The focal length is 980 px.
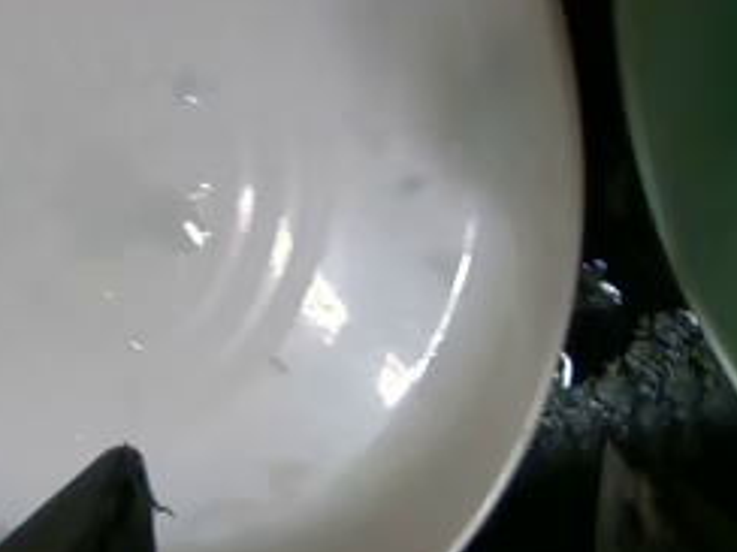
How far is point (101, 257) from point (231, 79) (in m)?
0.038

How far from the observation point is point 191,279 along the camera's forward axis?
14.9 centimetres

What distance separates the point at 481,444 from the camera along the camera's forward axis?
0.133 metres

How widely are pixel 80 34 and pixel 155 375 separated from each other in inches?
2.14

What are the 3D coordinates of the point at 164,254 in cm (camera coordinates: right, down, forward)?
(-3.1, -0.3, 14.9)

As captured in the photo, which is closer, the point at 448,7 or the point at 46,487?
the point at 448,7

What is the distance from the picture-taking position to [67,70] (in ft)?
0.468

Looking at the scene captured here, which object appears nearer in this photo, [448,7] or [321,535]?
[448,7]

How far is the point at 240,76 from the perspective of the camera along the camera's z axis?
0.135 meters

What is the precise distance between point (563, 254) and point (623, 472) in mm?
33

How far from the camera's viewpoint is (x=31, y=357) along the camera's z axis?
16.4cm

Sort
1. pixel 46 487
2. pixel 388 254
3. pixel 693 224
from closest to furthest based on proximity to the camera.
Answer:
pixel 693 224 < pixel 388 254 < pixel 46 487

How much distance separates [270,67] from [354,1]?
16 millimetres

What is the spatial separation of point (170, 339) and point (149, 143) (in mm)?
31

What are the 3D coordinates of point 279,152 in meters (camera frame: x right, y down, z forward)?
(-0.013, -0.018, 0.137)

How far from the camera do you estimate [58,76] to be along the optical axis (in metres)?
0.143

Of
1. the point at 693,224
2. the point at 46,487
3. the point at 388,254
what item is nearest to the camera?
the point at 693,224

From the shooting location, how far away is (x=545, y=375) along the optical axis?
0.121 metres

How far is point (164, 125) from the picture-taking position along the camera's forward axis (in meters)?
0.141

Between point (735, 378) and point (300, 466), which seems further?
point (300, 466)

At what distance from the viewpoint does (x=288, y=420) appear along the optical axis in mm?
152

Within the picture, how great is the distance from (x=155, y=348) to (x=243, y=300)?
18mm

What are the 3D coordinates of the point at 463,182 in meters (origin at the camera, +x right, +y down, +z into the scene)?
(0.012, -0.013, 0.130)
